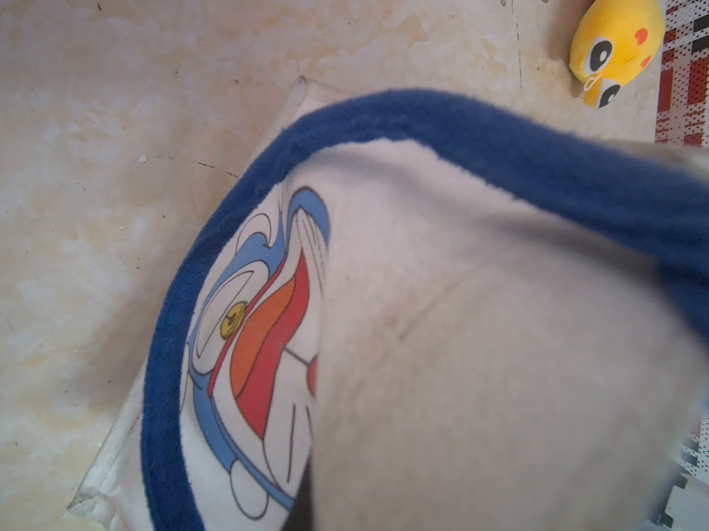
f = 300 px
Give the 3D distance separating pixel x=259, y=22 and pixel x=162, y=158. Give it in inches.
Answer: 5.6 in
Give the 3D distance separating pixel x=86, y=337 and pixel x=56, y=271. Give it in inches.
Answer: 2.1 in
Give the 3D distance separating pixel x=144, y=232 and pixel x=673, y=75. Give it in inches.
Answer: 34.8 in
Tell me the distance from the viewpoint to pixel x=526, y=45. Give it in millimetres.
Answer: 409 mm
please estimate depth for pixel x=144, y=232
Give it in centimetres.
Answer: 23.7 cm
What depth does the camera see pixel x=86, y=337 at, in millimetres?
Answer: 228 mm
